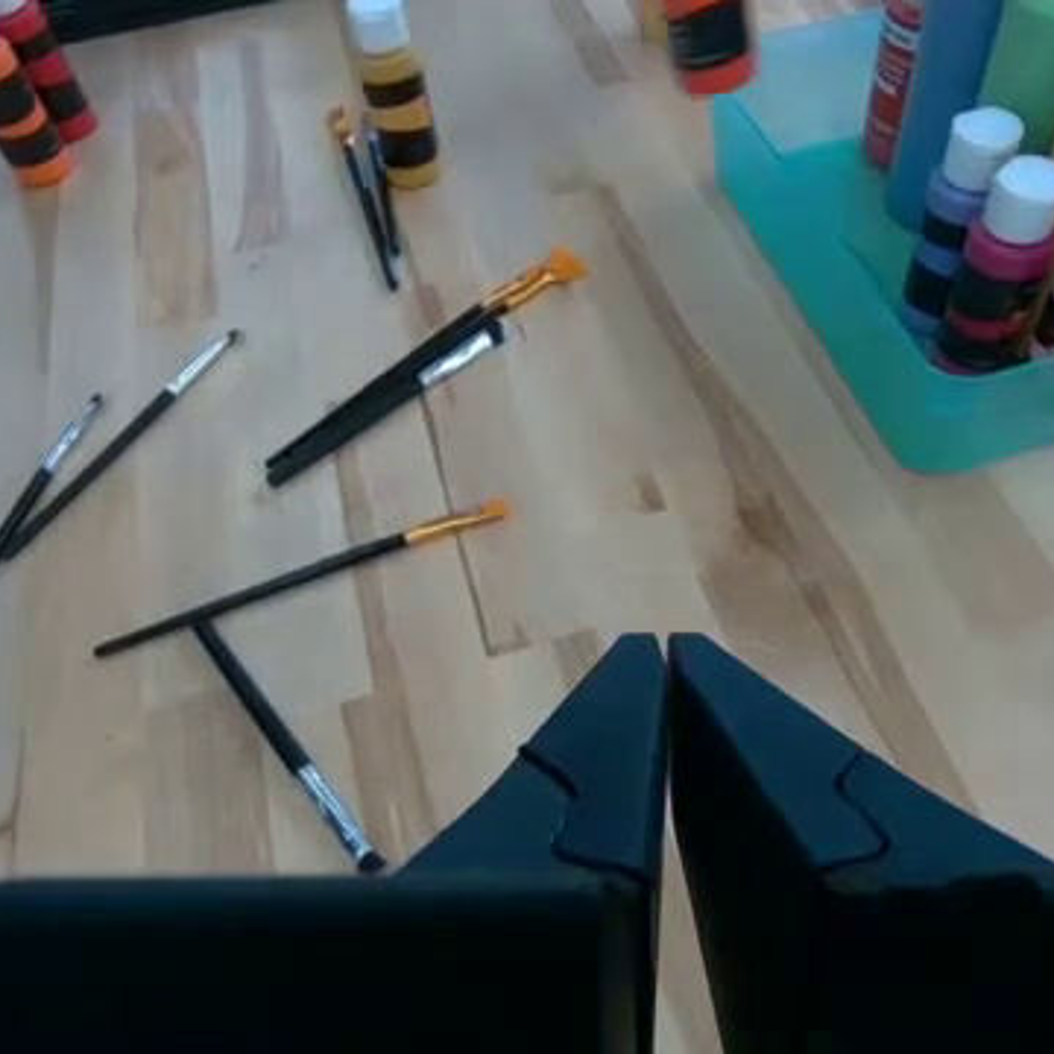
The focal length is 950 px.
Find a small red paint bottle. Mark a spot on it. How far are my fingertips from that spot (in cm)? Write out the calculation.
Where the fingertips would meet: at (680, 686), depth ~ 10.9 cm
Small red paint bottle: at (1011, 247), depth ~ 35.8 cm
Forward = object depth - fingertip depth = 35.8 - 10.9 = 24.9 cm
Right of the fingertips ~ 15.0 cm
Down from the fingertips ~ -12.3 cm
Distance = sqrt(forward**2 + right**2 + down**2) = sqrt(24.9**2 + 15.0**2 + (-12.3)**2) = 31.6 cm
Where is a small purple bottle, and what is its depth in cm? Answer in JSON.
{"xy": [985, 130], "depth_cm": 36.8}
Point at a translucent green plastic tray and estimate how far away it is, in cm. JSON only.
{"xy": [958, 423], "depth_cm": 36.2}
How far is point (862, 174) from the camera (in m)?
0.514
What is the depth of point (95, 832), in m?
0.328
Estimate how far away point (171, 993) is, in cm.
3.4
